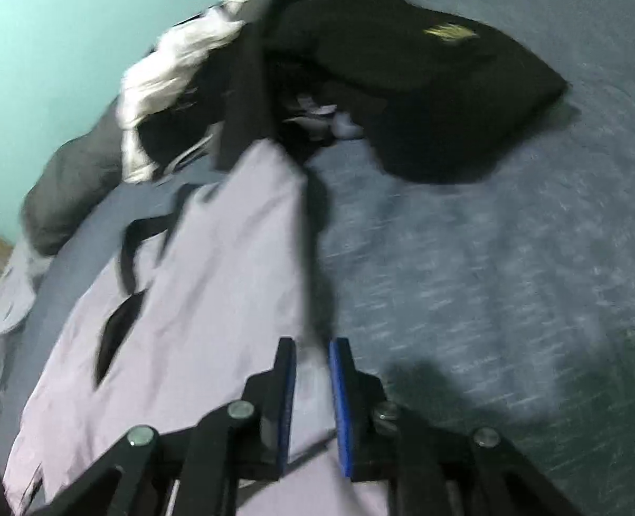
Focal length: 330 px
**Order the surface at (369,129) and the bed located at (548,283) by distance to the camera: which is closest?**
The bed located at (548,283)

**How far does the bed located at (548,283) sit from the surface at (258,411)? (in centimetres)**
About 14.5 centimetres

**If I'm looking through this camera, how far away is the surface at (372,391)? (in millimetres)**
About 90 millimetres

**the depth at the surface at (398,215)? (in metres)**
About 0.210 metres

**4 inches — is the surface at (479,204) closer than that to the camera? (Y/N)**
N

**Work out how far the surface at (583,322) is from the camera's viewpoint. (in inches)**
About 4.5 inches

